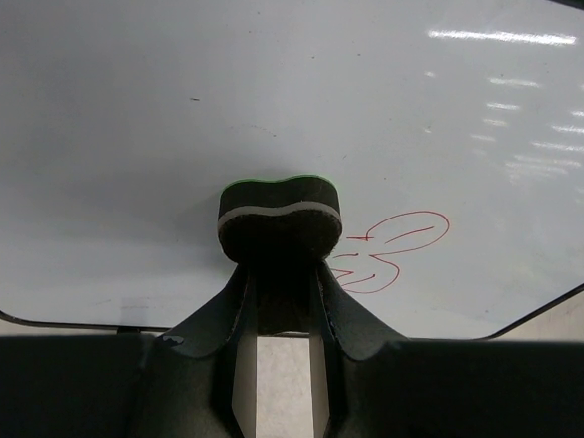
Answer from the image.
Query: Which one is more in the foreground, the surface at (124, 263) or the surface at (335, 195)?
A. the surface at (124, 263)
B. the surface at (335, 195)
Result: B.
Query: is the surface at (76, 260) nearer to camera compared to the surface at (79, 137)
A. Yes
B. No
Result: B.
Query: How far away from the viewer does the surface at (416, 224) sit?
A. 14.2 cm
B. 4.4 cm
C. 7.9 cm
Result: A.
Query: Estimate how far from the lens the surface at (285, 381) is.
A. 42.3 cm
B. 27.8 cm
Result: B.
